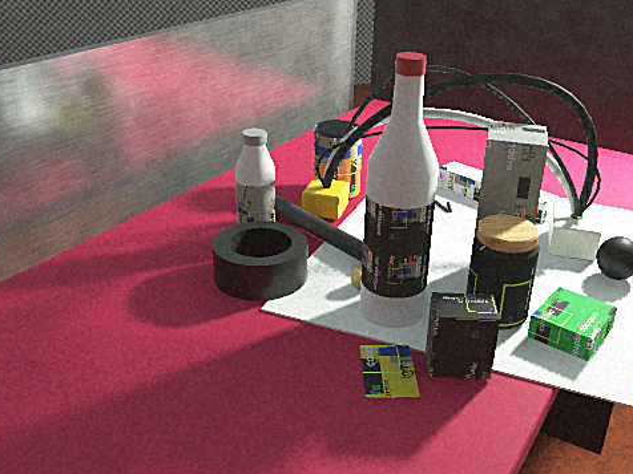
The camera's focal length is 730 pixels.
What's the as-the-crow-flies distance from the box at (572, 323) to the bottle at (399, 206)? 9.2 inches
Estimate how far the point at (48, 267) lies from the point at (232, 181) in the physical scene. 13.4 inches
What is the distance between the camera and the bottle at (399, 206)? 29.6 inches
